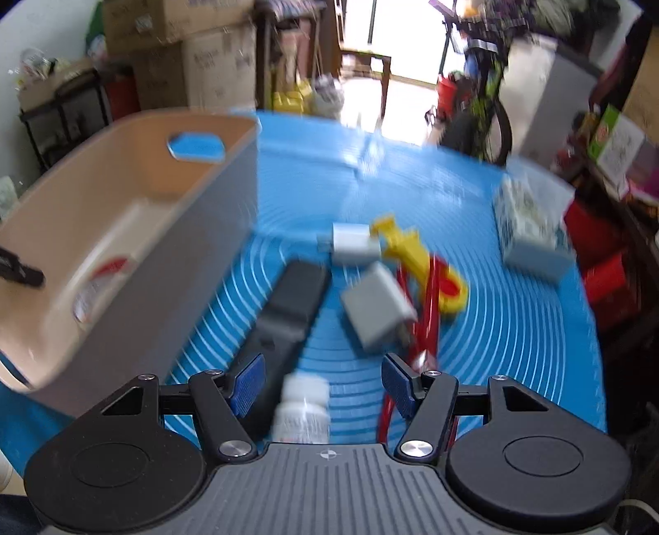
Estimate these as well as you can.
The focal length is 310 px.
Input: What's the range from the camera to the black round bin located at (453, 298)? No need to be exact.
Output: I don't see a black round bin.
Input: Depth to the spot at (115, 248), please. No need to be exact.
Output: 294 mm
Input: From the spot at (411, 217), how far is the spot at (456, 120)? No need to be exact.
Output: 387 mm
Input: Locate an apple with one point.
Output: I can't answer that: there isn't an apple in the photo.
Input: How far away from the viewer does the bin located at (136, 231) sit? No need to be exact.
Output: 313 mm
